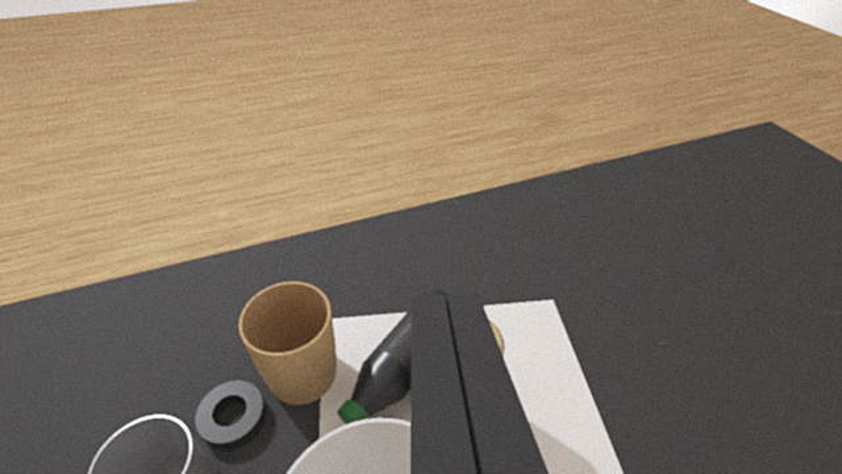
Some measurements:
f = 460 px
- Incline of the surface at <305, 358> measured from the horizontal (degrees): 89°
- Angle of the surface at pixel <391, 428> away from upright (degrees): 10°
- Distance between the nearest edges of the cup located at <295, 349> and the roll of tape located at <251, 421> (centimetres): 0.9 centimetres
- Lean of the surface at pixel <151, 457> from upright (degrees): 1°
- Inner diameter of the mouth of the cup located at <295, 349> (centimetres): 7.7 centimetres
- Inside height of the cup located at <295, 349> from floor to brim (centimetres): 9.9 centimetres
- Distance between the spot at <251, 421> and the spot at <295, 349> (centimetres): 8.9 centimetres
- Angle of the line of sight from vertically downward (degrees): 45°
